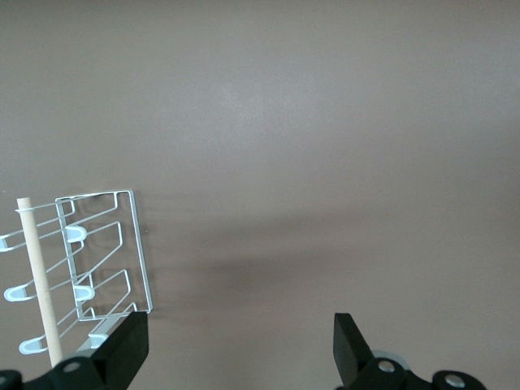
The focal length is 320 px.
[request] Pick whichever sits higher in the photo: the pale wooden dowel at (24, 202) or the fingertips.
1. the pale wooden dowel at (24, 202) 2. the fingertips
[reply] 1.
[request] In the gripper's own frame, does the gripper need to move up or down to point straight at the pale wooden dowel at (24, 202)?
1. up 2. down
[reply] 1.
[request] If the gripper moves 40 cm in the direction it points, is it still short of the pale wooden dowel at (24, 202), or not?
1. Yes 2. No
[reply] 2.
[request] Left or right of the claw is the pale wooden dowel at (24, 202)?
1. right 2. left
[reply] 2.
